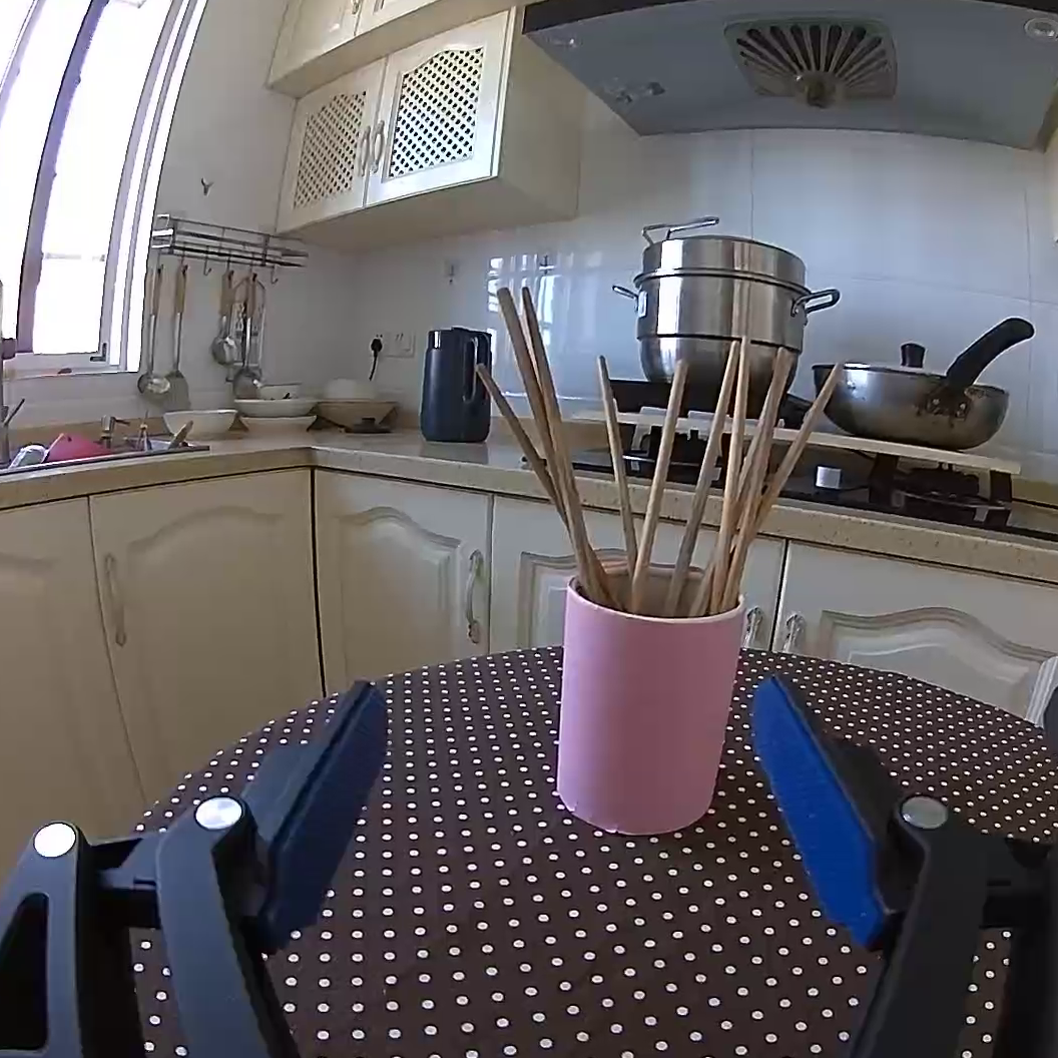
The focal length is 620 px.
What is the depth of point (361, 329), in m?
1.718
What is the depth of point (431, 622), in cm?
96.7
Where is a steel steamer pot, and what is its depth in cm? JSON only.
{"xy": [703, 294], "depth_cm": 85.8}
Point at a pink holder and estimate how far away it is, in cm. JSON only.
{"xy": [648, 687], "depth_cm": 24.3}
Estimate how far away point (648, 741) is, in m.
0.249
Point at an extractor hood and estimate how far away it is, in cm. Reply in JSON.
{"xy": [753, 45], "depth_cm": 79.7}
